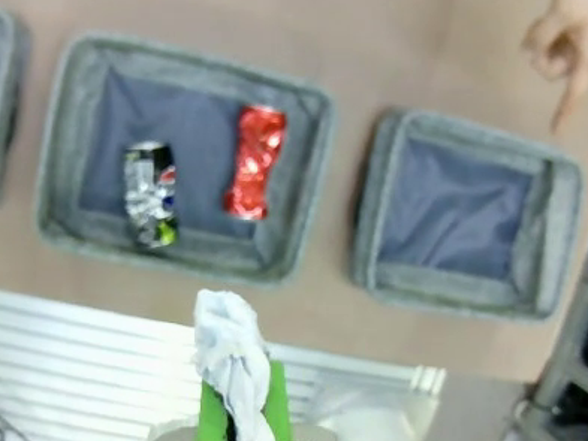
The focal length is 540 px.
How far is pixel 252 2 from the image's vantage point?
23.53 inches

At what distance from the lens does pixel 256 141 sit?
582 mm

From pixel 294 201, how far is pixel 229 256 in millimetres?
99

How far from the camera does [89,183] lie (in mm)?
583

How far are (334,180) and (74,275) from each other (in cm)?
33.0

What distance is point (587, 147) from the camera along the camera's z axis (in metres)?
0.751

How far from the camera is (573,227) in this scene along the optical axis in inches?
26.35

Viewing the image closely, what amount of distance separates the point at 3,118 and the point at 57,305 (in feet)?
1.116

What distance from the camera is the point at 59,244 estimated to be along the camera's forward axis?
52.0 centimetres

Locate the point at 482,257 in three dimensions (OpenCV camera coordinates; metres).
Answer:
(0.261, 0.048, 0.726)

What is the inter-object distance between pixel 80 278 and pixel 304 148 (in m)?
0.302

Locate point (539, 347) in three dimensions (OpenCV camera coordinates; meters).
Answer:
(0.393, 0.193, 0.796)

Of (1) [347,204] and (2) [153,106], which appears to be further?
(1) [347,204]

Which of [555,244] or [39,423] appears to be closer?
[555,244]

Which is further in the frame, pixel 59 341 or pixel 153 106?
pixel 59 341

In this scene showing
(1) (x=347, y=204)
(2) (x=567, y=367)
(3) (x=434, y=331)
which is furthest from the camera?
(2) (x=567, y=367)

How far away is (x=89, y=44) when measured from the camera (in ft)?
1.654

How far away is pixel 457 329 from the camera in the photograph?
2.446ft

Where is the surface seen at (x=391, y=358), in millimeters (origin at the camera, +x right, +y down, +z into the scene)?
(136, 186, 727)

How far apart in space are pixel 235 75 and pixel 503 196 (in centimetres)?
39.2

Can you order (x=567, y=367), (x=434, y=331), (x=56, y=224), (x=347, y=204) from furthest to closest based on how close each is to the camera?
(x=567, y=367)
(x=434, y=331)
(x=347, y=204)
(x=56, y=224)

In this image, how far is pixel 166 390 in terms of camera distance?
80.6cm

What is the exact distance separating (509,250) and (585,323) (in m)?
1.322
